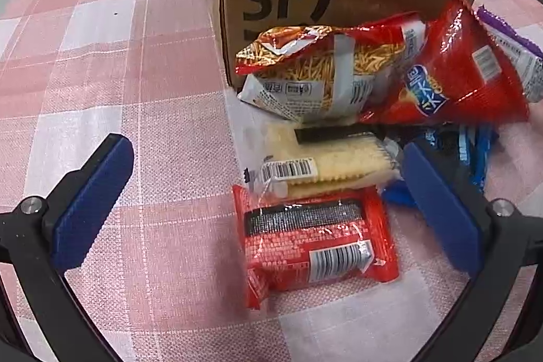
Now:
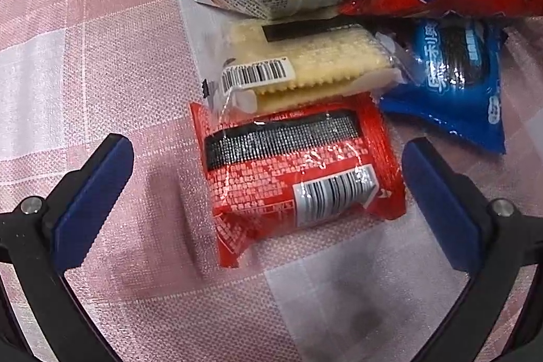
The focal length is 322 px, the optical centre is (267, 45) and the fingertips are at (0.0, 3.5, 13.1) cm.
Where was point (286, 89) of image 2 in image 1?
[310, 182]
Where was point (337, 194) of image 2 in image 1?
[341, 260]
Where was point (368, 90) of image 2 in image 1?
[373, 184]
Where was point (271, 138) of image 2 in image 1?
[296, 217]
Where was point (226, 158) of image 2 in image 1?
[261, 228]
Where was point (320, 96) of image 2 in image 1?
[336, 188]
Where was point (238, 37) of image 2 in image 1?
[275, 137]
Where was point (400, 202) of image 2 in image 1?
[392, 270]
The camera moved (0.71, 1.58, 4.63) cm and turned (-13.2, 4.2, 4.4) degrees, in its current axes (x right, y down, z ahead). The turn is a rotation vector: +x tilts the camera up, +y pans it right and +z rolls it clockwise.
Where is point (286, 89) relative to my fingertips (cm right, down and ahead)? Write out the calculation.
Match in image 1: (310, 182)
Lens distortion: small
Without the rotation = (310, 182) rotated by (13.2, -4.2, -4.4) degrees = (291, 98)
Parallax in y = 98 - 89 = 9 px, too small to triangulate
Depth ≈ 13.1 cm
Right of the camera = (x - centre x) · depth / focal length = (286 - 267) · 13.1 / 322 = 0.8 cm
Down from the camera = (y - centre y) · depth / focal length = (89 - 45) · 13.1 / 322 = 1.8 cm
Offset = (right, down, depth) - fingertips = (0.8, 1.8, 13.1) - (0.0, 3.5, 13.1) = (0.8, -1.7, 0.0) cm
Between the fingers? maybe
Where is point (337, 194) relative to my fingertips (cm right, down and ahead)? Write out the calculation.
Match in image 1: (341, 260)
Lens distortion: too large to triangulate
Depth ≈ 11.4 cm
Right of the camera ≈ 2.7 cm
Down from the camera ≈ 5.8 cm
Offset = (right, down, depth) - fingertips = (2.7, 5.8, 11.4) - (0.0, 3.5, 13.1) = (2.7, 2.3, -1.7) cm
Between the fingers? maybe
